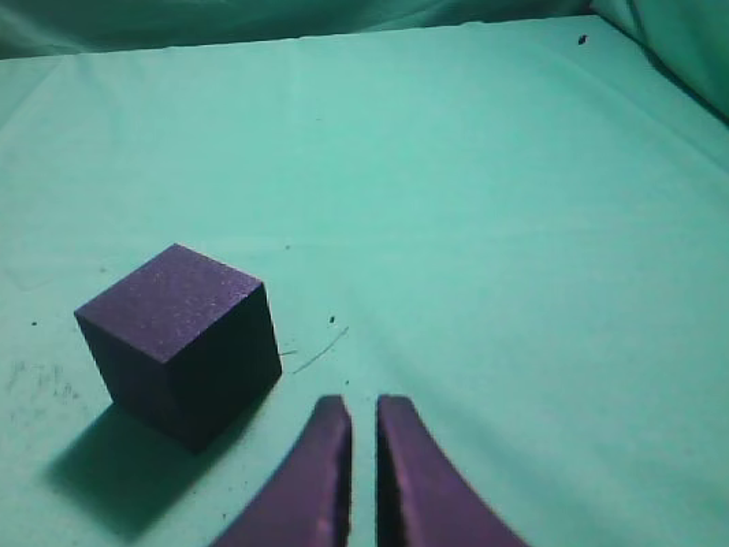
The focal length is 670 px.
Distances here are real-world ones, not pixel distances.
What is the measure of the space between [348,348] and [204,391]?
3.15 inches

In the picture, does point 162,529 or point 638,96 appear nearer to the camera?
point 162,529

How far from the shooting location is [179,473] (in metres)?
0.277

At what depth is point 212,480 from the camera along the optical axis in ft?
0.895

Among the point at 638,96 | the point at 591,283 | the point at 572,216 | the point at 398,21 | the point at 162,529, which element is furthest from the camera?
the point at 398,21

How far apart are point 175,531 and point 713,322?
256 millimetres

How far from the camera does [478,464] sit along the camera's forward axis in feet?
0.886

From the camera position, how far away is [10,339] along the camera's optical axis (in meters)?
0.350

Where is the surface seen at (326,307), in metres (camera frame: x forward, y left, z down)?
(0.350, 0.020, 0.017)

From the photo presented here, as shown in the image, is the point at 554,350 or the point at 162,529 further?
the point at 554,350

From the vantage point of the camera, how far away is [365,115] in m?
0.526

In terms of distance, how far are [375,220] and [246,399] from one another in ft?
0.505

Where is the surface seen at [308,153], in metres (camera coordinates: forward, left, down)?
(0.484, 0.041, -0.087)

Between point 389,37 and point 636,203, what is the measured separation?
0.345 m

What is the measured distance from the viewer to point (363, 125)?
513 mm

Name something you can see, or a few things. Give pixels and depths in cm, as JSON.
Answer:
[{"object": "cube block", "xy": [181, 342], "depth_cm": 25.2}, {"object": "green cloth", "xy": [498, 218], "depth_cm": 40.2}]

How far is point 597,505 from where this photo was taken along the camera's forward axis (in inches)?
9.95

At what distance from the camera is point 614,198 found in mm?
408
